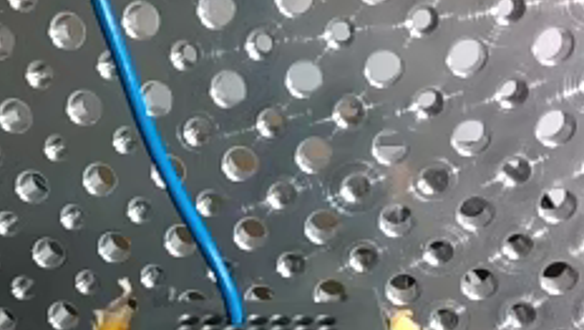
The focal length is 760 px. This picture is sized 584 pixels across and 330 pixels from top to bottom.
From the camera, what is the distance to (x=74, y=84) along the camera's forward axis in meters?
0.203

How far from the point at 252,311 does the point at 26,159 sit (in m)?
0.113

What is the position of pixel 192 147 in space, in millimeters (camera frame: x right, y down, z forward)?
(-27, -5, 205)

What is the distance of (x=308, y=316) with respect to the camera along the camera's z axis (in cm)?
12.2

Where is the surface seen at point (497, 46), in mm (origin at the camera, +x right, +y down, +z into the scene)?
(50, -29, 193)

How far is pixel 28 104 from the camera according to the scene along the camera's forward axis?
206 mm

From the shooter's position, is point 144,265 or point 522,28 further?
point 144,265

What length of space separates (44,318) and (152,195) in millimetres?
53

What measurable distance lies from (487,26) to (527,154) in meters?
0.034

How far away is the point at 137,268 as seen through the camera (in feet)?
0.703

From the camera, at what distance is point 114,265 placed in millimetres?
215

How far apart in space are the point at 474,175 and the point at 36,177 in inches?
4.72

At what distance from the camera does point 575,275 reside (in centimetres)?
20.6

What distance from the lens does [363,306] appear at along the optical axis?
0.124 metres

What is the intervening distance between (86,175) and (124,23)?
43 millimetres

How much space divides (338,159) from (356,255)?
1.10 inches

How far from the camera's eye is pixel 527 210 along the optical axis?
0.202 meters

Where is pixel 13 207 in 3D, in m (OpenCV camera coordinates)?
(-0.080, 0.012, 0.213)

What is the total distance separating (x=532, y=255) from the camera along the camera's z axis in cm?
20.5
